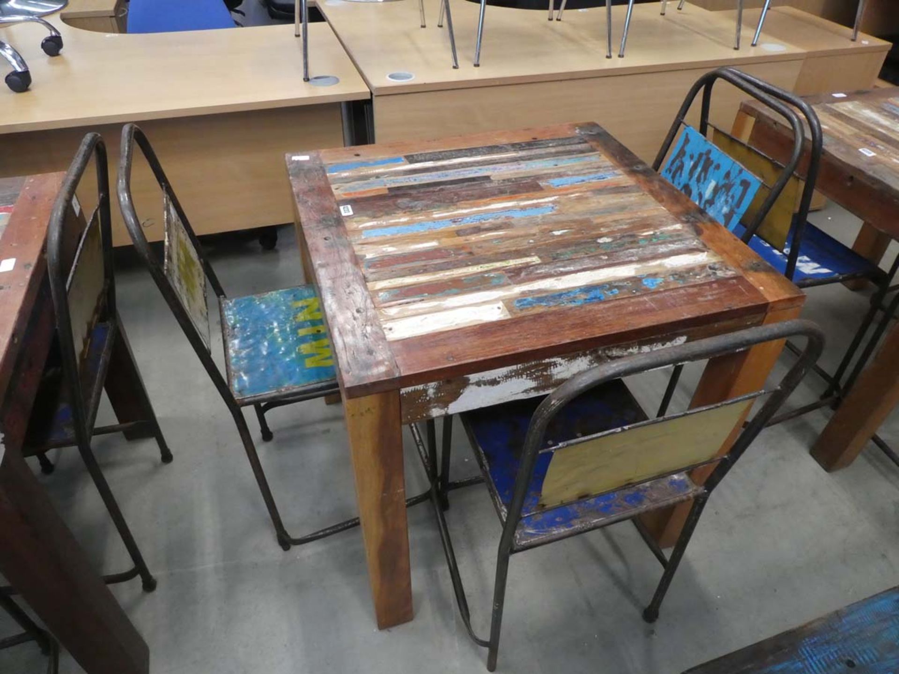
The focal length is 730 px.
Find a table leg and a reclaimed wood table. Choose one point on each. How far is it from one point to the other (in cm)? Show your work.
Table leg: pixel (716, 391), depth ≈ 137.4 cm
Reclaimed wood table: pixel (506, 292), depth ≈ 122.7 cm
Gap across the image ≈ 44.0 cm
Depth gap = 137.4 - 122.7 = 14.7 cm
Distance = √(gap across the image² + depth gap²) = √(44.0² + 14.7²) = 46.4 cm
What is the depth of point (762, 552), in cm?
167.1
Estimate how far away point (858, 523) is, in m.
1.735
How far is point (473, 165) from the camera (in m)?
1.584
